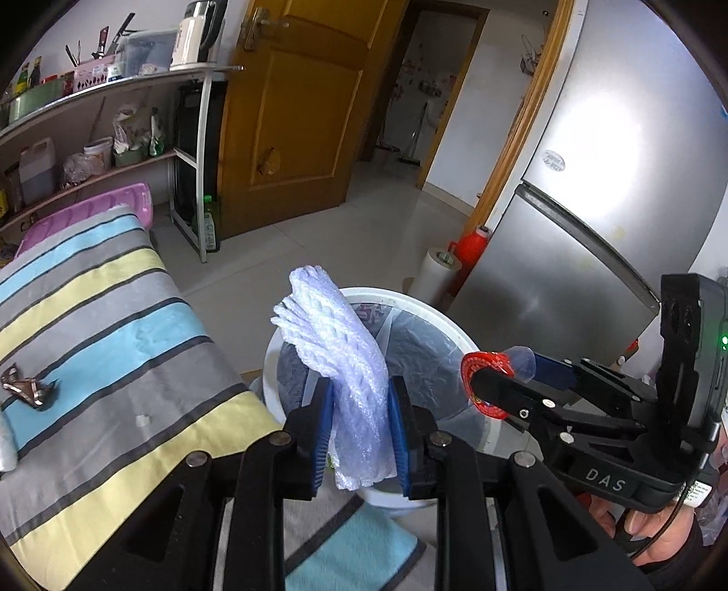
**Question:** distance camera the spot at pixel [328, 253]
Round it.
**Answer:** 120 centimeters

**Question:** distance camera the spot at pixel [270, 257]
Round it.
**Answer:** 108 centimeters

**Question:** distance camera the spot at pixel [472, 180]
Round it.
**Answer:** 204 centimeters

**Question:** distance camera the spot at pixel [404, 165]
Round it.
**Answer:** 296 centimeters

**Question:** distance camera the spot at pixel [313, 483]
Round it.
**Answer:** 6 centimeters

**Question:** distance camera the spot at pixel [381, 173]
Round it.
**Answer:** 240 centimeters

